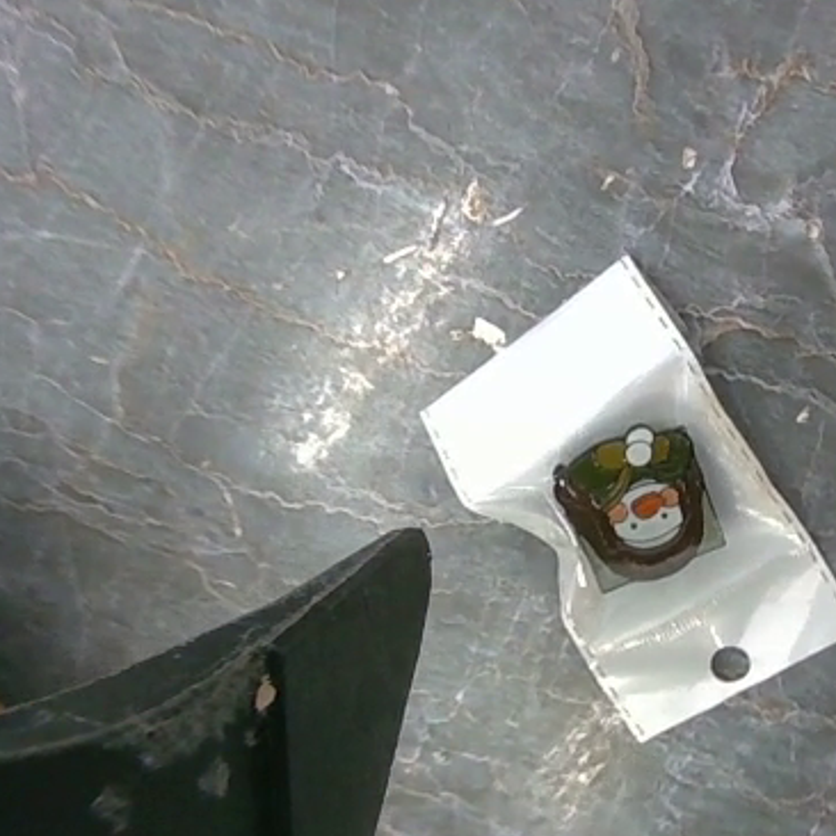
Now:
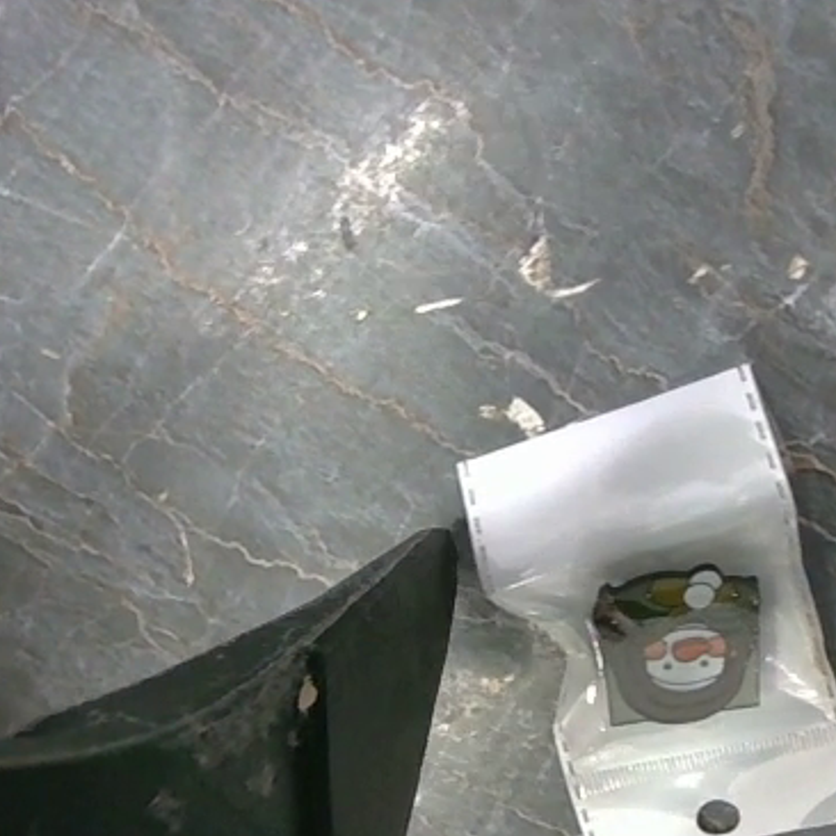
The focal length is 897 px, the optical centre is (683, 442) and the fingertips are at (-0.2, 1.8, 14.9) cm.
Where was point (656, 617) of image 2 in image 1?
[610, 483]
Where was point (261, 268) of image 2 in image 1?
[254, 253]
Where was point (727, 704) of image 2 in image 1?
[697, 549]
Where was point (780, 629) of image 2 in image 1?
[728, 468]
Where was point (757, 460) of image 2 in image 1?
[654, 328]
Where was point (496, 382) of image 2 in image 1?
[459, 308]
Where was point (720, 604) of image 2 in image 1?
[659, 456]
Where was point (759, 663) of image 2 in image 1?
[712, 503]
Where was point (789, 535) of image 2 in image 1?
[701, 385]
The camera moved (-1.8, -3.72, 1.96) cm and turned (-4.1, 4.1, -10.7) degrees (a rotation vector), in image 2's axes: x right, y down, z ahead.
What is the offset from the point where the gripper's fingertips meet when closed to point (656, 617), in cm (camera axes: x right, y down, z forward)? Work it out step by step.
Same point in image 1: (610, 483)
Lens distortion: small
Without the rotation = (610, 483) rotated by (4.1, -4.1, 10.7) degrees = (545, 399)
Shift in y = 399 - 617 = -218 px
Pixels from centre = 399 - 442 = -43 px
Depth = (focal length × move down - pixels from centre × move ahead) / shift = (897 × (-3.72) - (-43) × 1.96) / (-218) = (-3336.84 - (-84.28)) / (-218) = -3252.56 / (-218) = 14.9 cm
Right of the camera = (x - centre x) × depth / focal length = (656 - 683) × 14.9 / 897 = -0.4 cm
Down from the camera = (y - centre y) × depth / focal length = (617 - 442) × 14.9 / 897 = 2.9 cm
Offset = (right, down, depth) - fingertips = (-0.4, 2.9, 14.9) - (-0.2, 1.8, 14.9) = (-0.2, 1.1, 0.0) cm
Is that point where the fingertips would close? yes
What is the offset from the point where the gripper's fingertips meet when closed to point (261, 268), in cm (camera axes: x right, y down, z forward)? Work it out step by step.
Same point in image 1: (254, 253)
Lens distortion: small
Without the rotation = (254, 253) rotated by (4.1, -4.1, 10.7) degrees = (214, 89)
Shift in y = 89 - 268 = -179 px
Pixels from centre = 89 - 442 = -353 px
Depth = (focal length × move down - pixels from centre × move ahead) / shift = (897 × (-3.72) - (-353) × 1.96) / (-179) = (-3336.84 - (-691.88)) / (-179) = -2644.96 / (-179) = 14.8 cm
Right of the camera = (x - centre x) × depth / focal length = (261 - 683) × 14.8 / 897 = -7.0 cm
Down from the camera = (y - centre y) × depth / focal length = (268 - 442) × 14.8 / 897 = -2.9 cm
Offset = (right, down, depth) - fingertips = (-7.0, -2.9, 14.8) - (-0.2, 1.8, 14.9) = (-6.8, -4.7, -0.1) cm
Is that point where the fingertips would close? no
